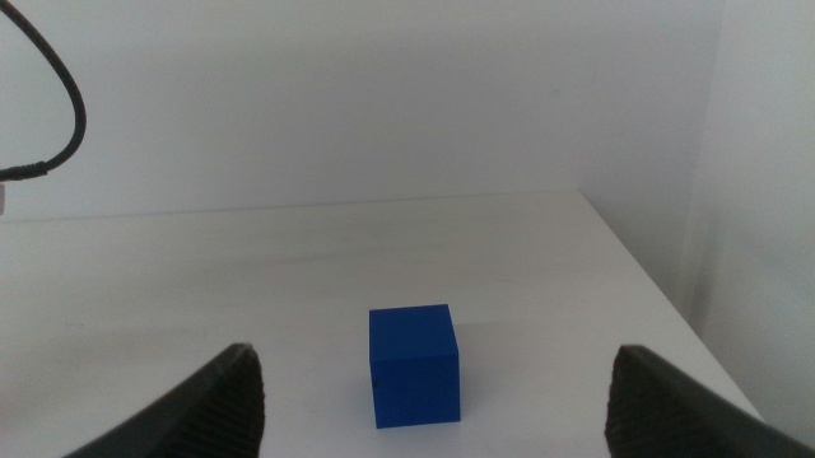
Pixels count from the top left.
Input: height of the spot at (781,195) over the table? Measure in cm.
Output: roughly 4.5 cm
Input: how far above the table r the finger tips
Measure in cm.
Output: roughly 16.2 cm
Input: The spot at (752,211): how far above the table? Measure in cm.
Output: roughly 1.6 cm
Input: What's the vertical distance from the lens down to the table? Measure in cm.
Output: roughly 24.0 cm
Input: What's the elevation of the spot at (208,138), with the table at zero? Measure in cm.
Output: roughly 8.8 cm
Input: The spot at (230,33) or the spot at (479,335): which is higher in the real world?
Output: the spot at (230,33)
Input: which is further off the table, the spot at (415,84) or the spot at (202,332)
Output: the spot at (415,84)
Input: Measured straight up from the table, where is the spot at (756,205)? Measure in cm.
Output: roughly 2.3 cm
